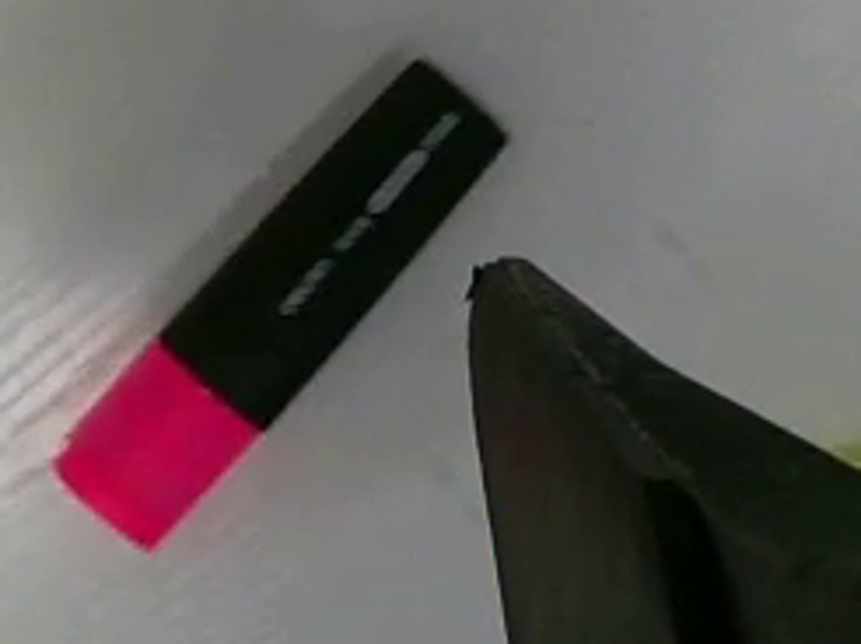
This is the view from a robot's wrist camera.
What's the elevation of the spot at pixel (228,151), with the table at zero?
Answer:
Approximately 0 millimeters
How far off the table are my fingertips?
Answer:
Approximately 118 millimeters
